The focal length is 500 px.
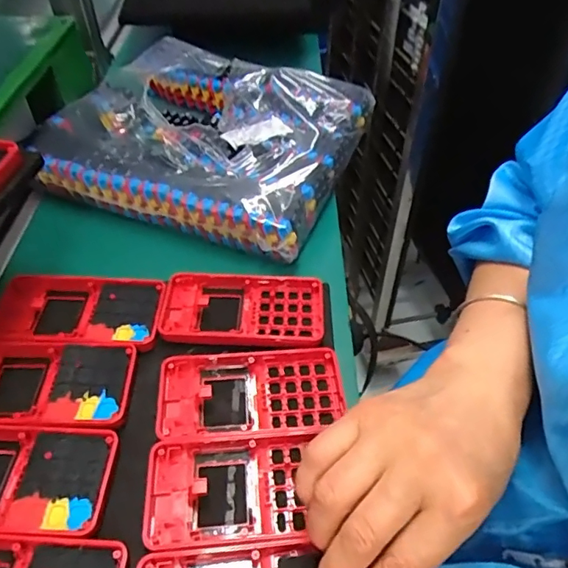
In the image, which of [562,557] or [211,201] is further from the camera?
[211,201]

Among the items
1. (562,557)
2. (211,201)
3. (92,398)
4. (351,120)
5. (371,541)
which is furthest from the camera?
(351,120)

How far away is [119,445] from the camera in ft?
1.02

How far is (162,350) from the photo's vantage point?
367mm

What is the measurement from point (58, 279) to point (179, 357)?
130mm

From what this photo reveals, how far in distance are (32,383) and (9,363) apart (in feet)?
0.07

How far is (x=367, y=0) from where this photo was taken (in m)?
0.86

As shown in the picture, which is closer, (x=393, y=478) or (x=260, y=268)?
(x=393, y=478)

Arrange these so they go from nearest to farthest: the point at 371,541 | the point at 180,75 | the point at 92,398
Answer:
1. the point at 371,541
2. the point at 92,398
3. the point at 180,75

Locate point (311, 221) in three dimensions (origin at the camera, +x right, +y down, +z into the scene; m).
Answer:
(0.026, -0.059, 0.467)

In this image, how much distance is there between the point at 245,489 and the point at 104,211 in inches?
11.97

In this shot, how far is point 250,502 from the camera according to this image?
0.959 feet

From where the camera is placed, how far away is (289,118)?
0.53 metres

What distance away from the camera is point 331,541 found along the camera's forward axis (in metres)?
0.23

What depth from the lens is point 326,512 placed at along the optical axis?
0.24 metres

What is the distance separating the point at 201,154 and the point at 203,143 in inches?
0.54

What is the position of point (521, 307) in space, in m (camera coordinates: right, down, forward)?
(0.154, 0.015, 0.322)

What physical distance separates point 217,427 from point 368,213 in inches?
32.48

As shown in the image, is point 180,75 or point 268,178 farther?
point 180,75

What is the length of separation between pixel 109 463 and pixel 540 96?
0.74 meters

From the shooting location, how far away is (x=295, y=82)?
0.59 meters

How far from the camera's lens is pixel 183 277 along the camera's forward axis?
0.40 meters

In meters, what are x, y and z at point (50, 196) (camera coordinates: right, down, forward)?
(-0.243, -0.091, 0.515)
